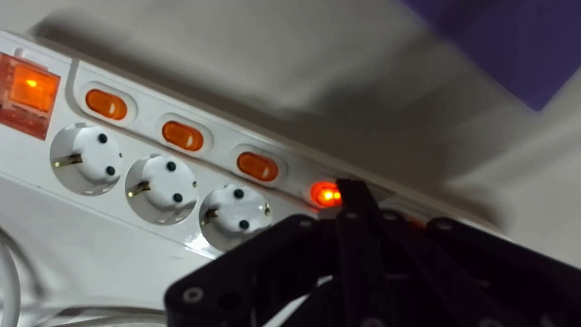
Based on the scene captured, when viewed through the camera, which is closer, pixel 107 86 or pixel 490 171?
pixel 107 86

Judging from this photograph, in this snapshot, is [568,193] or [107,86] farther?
[568,193]

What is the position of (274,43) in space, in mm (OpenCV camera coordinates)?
(-10, -71, 193)

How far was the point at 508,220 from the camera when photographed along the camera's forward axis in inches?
8.25

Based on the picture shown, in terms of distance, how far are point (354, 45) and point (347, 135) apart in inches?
2.04

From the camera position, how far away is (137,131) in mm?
167

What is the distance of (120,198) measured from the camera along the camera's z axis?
6.75 inches

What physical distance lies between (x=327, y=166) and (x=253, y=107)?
0.07 metres

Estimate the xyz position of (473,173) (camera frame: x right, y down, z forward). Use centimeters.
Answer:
(11.1, 0.5, 20.5)

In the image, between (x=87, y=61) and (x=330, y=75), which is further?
(x=330, y=75)

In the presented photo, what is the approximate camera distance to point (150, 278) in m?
0.23

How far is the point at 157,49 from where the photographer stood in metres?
0.20

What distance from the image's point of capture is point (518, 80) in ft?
0.63

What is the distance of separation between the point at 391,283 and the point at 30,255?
244 millimetres

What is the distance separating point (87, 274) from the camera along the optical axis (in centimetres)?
22.6

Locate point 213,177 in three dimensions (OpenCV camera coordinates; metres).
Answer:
(-0.039, 0.006, 0.165)

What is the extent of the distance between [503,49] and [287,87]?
4.94 inches

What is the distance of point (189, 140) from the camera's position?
16.3 cm

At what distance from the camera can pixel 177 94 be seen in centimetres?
18.3

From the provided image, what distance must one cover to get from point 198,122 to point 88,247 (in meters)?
0.13

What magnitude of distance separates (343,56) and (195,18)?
0.09 metres
